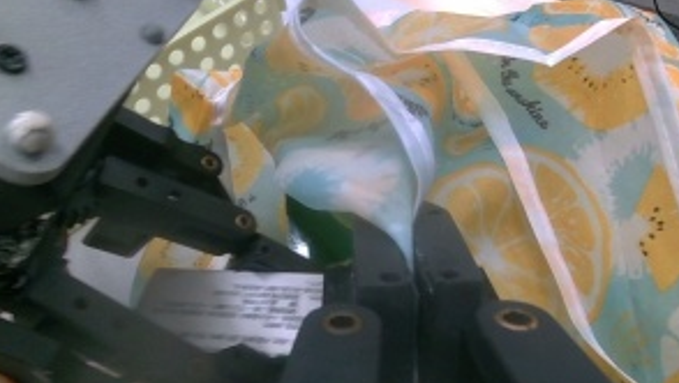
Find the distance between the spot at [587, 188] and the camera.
About 0.177 metres
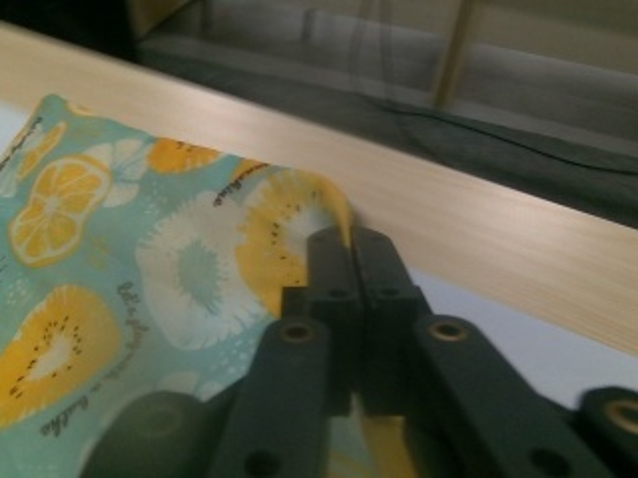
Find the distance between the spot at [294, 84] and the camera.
About 1.386 metres
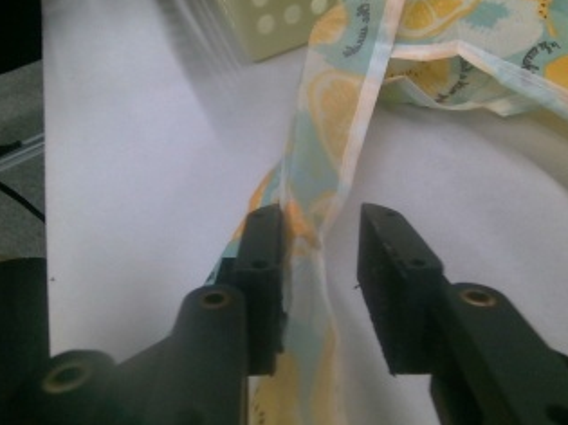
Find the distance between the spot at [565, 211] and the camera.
About 0.142 metres
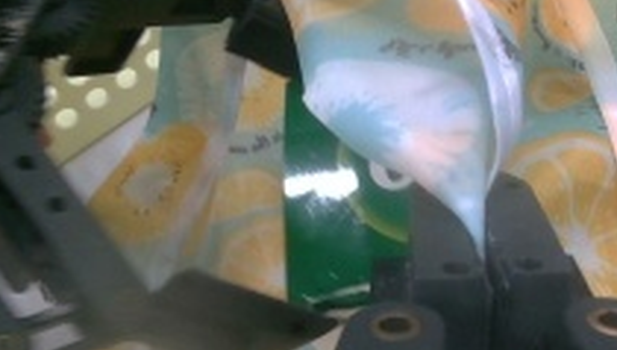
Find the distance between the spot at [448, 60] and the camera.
About 0.107 metres
